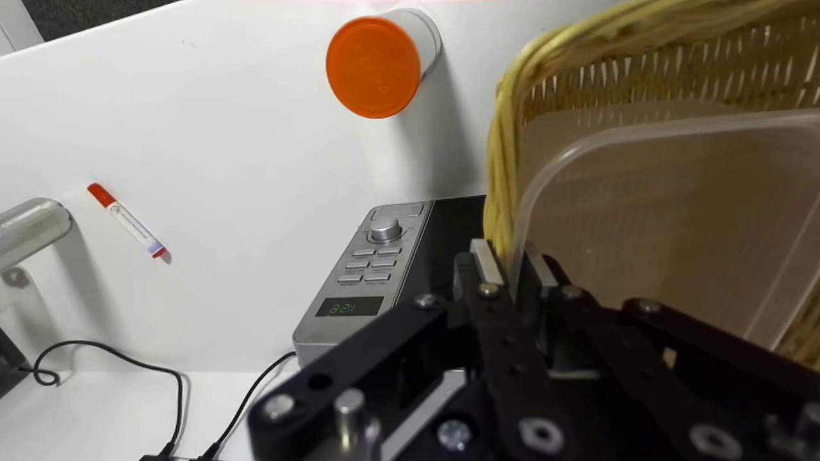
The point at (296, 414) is 0.427 m above the table.
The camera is 0.477 m above the table.
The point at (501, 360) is 0.407 m above the table.
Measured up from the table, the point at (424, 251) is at 0.125 m.
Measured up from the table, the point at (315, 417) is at 0.427 m.
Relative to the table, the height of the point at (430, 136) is 0.000 m.
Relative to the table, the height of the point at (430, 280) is 0.169 m.
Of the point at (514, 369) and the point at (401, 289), the point at (401, 289) is lower.
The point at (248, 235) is 0.000 m above the table.
